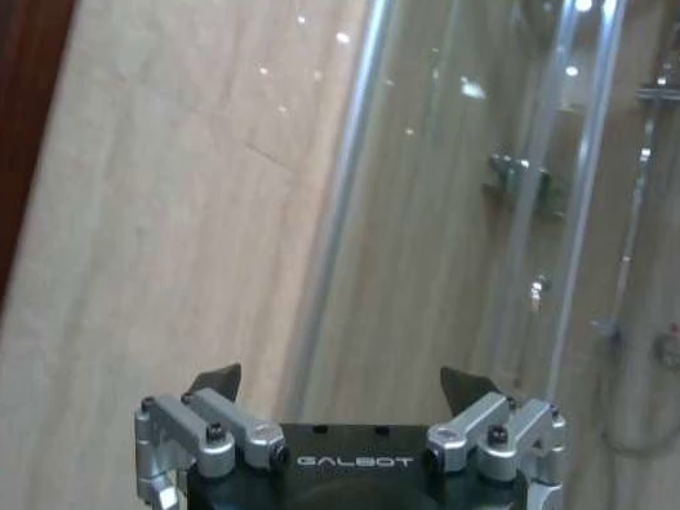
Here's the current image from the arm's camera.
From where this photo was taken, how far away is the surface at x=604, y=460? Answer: I'd estimate 117.0 cm.
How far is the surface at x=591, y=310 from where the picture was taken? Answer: I'd estimate 125.3 cm.
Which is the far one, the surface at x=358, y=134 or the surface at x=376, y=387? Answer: The surface at x=358, y=134, by depth.
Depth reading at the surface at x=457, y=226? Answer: Close to 67.5 cm.
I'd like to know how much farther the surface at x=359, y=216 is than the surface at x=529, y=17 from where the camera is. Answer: The surface at x=359, y=216 is 14.3 cm farther back.
